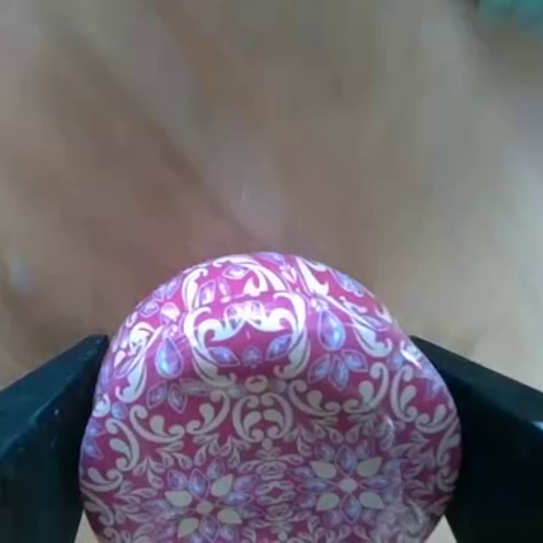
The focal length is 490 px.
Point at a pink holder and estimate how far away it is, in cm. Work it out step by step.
Pixel: (269, 400)
Opposite edges: (94, 398), (451, 398)
Size in pixels = 451 - 94 = 357 px
Actual size: about 5.4 cm
Depth = focal length * actual size / size in pixels = 490 * 5.4 / 357 = 7.4 cm
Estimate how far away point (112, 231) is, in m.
0.104
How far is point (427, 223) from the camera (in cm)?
11.6
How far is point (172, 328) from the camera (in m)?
0.070
